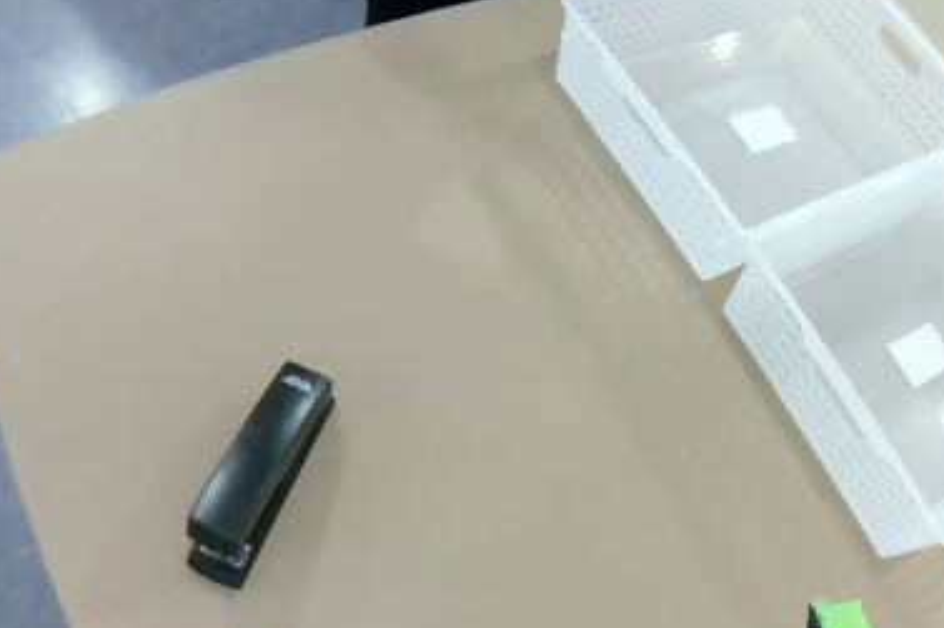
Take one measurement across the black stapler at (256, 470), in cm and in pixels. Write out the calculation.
True size ≈ 11.8 cm
Edges: (204, 573), (307, 370)
Size in pixels = √((307 - 204)² + (573 - 370)²) = 228 px
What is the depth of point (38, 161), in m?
0.545
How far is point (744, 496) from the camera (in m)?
0.528
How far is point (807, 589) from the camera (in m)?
0.511
